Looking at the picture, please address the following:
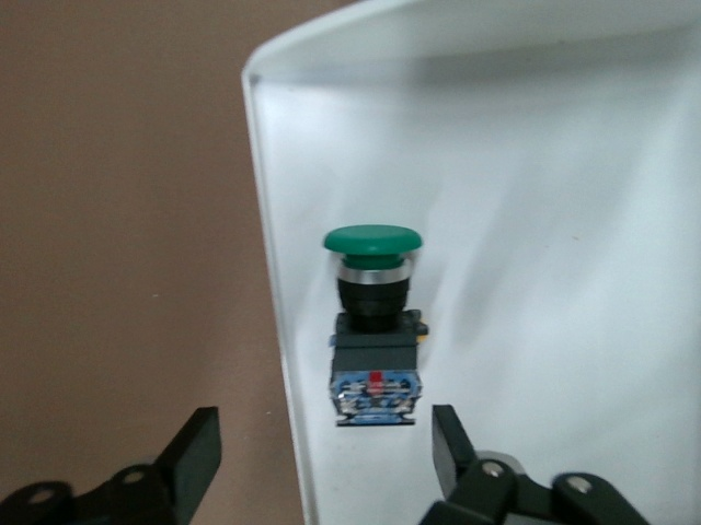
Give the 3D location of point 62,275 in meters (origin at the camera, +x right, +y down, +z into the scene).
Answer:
(-0.184, 0.007, 0.266)

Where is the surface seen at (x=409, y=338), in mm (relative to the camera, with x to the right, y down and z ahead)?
(28, 38, 215)

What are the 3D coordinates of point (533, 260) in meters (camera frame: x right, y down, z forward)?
(0.106, -0.002, 0.247)

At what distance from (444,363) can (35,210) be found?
26.9 centimetres

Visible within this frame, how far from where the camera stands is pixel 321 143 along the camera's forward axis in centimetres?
24.2

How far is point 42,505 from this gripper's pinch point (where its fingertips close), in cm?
9.1

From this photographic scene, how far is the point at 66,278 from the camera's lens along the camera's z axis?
267 millimetres

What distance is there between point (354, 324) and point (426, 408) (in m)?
0.085

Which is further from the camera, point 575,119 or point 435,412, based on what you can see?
point 575,119

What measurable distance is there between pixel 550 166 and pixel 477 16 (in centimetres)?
9.1

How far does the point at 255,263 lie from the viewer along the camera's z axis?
0.874 ft

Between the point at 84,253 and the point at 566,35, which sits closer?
the point at 566,35

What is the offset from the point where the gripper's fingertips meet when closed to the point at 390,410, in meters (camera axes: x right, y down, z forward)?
(0.030, 0.015, 0.051)

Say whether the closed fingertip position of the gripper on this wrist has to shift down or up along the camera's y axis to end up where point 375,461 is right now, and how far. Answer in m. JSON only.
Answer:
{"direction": "down", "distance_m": 0.070}

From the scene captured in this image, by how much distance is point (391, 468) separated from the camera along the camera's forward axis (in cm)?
27.8

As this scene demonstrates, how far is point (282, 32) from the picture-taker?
23.9 cm

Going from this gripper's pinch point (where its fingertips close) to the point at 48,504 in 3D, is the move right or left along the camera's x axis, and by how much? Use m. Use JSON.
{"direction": "left", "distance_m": 0.059}

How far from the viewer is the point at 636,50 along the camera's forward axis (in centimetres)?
22.5

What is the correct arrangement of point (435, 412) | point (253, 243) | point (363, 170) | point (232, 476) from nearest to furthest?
1. point (435, 412)
2. point (363, 170)
3. point (253, 243)
4. point (232, 476)

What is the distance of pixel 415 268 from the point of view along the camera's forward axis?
0.820 ft

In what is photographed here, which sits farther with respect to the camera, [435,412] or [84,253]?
[84,253]

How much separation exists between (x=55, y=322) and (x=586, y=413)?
0.344m

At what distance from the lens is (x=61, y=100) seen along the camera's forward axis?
0.813 ft

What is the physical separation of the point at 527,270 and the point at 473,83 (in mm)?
111

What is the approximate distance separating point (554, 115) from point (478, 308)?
4.61 inches

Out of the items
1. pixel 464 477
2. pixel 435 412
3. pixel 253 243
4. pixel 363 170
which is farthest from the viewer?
pixel 253 243

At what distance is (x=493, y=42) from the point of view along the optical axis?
22.7 cm
